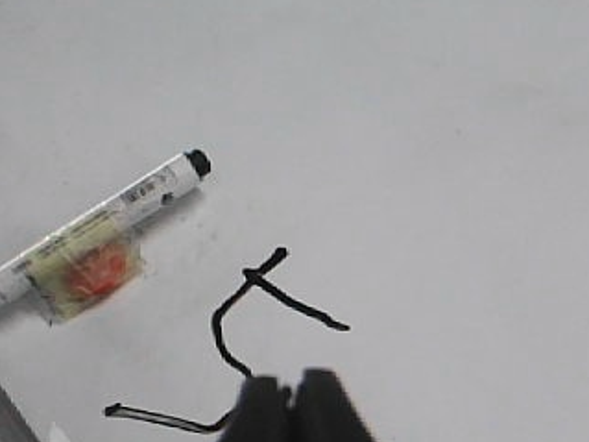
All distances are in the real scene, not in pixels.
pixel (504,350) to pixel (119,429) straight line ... 15.8 cm
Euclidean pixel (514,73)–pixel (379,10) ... 8.5 cm
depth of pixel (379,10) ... 46.4 cm
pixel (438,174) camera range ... 39.8 cm
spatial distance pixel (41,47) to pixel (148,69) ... 7.6 cm
